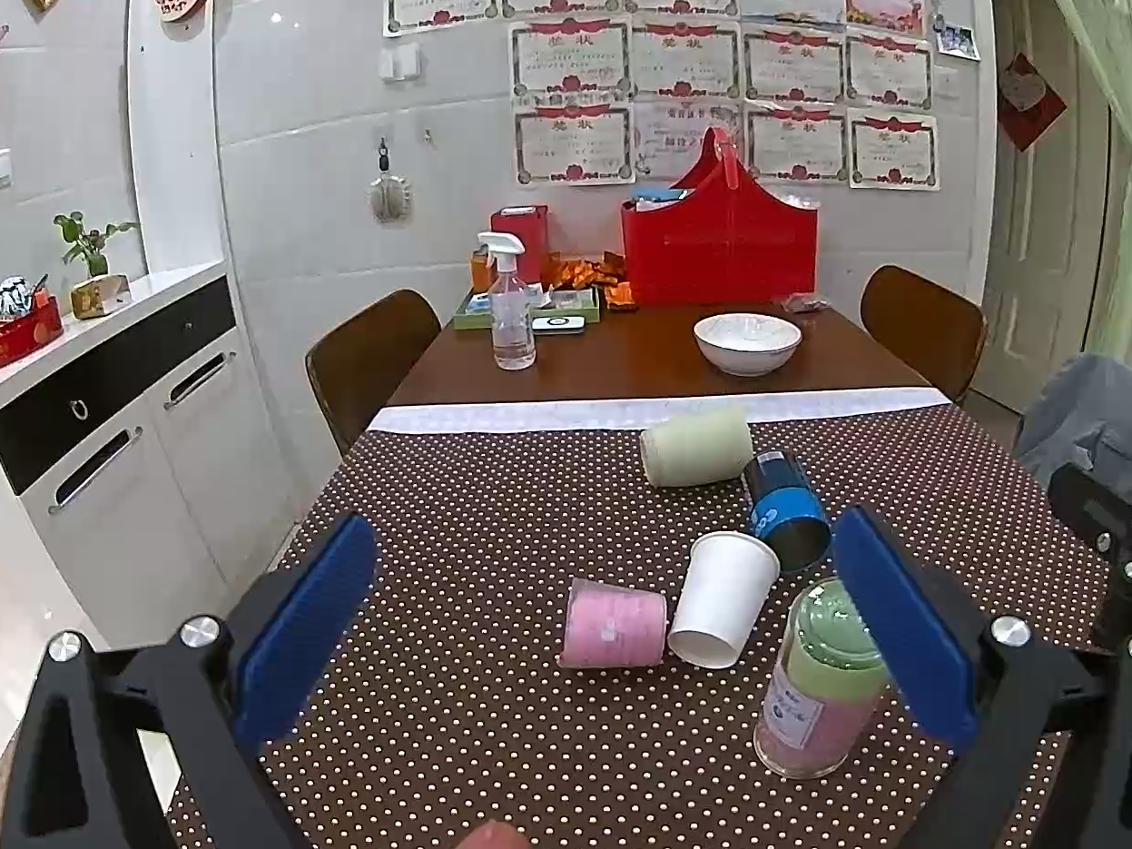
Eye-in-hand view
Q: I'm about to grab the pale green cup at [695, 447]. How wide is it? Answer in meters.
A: 0.075 meters
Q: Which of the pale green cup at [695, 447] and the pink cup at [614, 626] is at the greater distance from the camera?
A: the pale green cup
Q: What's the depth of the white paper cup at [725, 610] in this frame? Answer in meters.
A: 0.359 meters
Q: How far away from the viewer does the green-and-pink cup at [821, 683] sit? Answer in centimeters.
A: 22.8 centimeters
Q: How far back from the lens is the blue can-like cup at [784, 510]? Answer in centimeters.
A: 44.1 centimeters
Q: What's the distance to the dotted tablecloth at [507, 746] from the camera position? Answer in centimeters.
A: 30.7 centimeters
